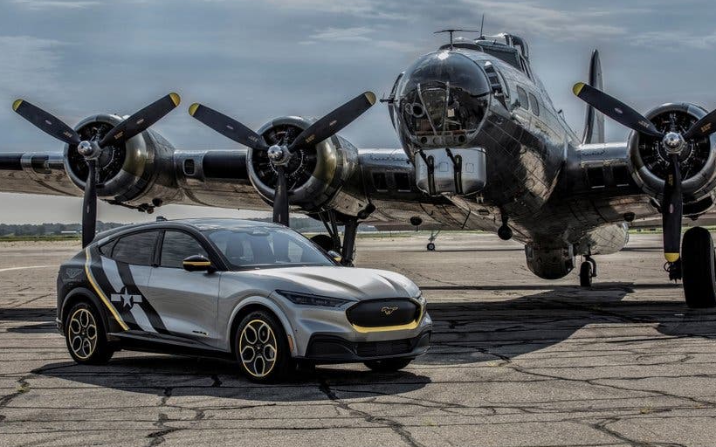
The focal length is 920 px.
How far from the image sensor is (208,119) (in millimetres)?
18299

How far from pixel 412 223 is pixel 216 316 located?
12.6 metres

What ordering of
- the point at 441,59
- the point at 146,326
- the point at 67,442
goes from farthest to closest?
the point at 441,59, the point at 146,326, the point at 67,442

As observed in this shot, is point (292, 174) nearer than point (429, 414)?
No

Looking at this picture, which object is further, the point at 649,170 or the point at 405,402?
the point at 649,170

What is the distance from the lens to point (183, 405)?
7423 millimetres

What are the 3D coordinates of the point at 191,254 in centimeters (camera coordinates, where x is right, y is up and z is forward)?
(-169, -32, 941)

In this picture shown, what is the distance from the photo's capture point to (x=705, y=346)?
10.7 m

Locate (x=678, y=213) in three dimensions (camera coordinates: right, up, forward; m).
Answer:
(5.20, 0.16, 15.02)

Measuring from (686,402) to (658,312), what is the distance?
28.9ft

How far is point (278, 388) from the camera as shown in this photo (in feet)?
26.8

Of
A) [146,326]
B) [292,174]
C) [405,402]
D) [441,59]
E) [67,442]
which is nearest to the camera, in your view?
[67,442]

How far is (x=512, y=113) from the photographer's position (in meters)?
14.4

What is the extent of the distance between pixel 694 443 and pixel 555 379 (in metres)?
2.81

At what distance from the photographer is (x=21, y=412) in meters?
7.13

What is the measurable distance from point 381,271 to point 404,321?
904mm

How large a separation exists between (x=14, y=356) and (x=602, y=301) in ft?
40.1

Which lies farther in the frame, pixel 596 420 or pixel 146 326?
pixel 146 326

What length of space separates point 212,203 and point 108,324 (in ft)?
40.9

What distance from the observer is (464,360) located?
10.0 m

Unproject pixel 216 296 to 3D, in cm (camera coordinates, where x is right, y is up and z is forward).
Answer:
(-135, -70, 882)

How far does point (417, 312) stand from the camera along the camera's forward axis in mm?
8903

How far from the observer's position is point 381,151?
18728 mm
